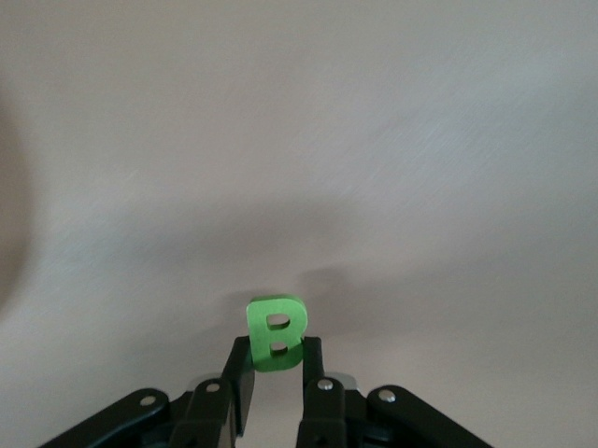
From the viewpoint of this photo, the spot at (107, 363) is 20 cm away.
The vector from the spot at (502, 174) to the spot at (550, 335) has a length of 9 cm.
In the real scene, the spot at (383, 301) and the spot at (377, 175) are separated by 7 cm, point to point.
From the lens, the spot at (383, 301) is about 19 cm away.
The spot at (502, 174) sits 18 cm from the camera.
